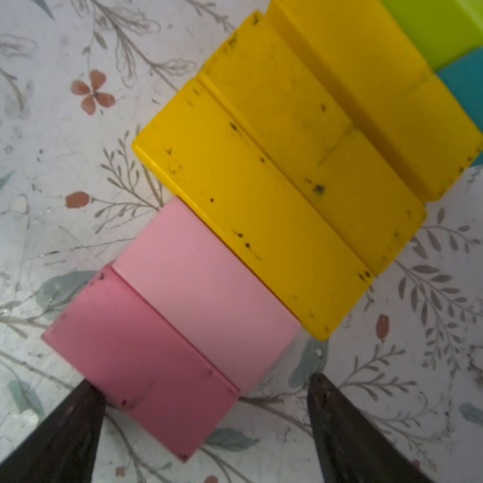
How much do the fingers need to go left or right to get in line with the darker pink block @ (141, 360)? No need to be exact.
Laterally, the darker pink block @ (141, 360) lies away from the gripper tips by 2 cm to the left.

What's the depth to the darker pink block @ (141, 360)? No need to be exact.
From the viewpoint of this photo, the darker pink block @ (141, 360) is 9 cm away.

